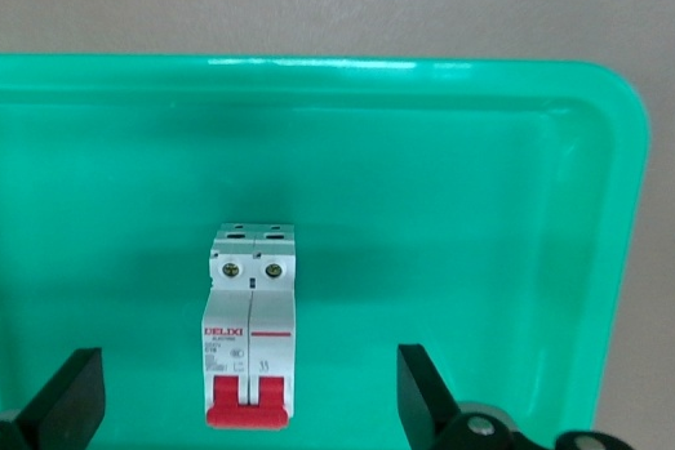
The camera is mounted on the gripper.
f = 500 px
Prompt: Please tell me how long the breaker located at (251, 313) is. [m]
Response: My estimate is 0.088 m.

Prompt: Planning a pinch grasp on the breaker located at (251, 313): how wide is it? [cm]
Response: 3.5 cm wide.

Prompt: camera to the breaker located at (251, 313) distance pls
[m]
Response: The breaker located at (251, 313) sits about 0.193 m away.

